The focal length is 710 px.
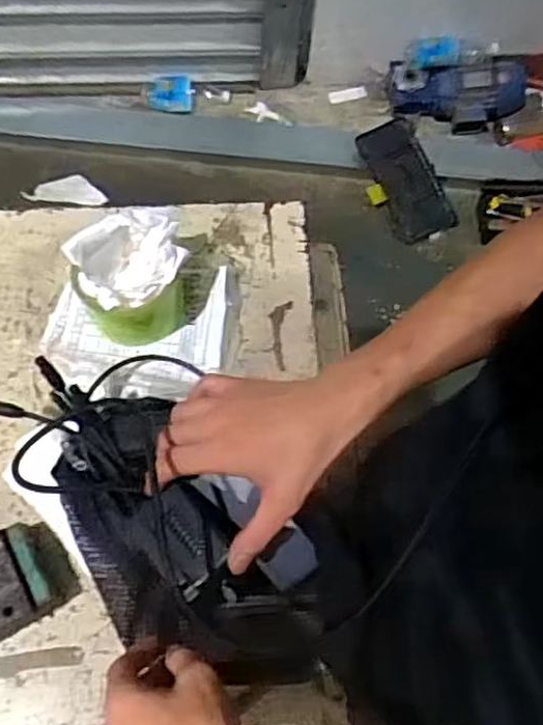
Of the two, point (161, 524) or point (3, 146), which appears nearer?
point (161, 524)

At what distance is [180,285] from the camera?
26.50 inches

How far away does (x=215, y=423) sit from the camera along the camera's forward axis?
1.600 feet

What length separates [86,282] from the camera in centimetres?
58.3

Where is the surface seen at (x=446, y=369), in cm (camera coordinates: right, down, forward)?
(11.6, 0.5, 47.2)

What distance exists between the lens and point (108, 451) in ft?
1.879

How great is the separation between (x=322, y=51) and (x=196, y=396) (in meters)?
1.451

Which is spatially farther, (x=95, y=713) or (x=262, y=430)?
(x=95, y=713)

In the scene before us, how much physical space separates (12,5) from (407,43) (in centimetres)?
95.8

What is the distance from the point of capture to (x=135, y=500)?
52.3 cm

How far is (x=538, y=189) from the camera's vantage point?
1662mm

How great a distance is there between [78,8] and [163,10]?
19.7cm

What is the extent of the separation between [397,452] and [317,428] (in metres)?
0.092

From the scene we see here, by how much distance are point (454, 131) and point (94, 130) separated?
90.6 cm

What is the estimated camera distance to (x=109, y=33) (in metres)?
1.688

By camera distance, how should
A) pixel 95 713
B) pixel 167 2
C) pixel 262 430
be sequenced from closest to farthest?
pixel 262 430, pixel 95 713, pixel 167 2

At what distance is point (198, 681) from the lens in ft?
1.371

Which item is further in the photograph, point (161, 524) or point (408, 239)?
point (408, 239)

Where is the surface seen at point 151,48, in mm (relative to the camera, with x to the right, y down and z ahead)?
(-302, -793, 1742)

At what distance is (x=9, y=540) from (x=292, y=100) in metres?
1.552

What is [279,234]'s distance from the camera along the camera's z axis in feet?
2.322

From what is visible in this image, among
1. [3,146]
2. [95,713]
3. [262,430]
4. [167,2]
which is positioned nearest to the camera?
[262,430]

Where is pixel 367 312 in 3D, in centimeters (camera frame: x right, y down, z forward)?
(22.0, -11.5, 162.0)
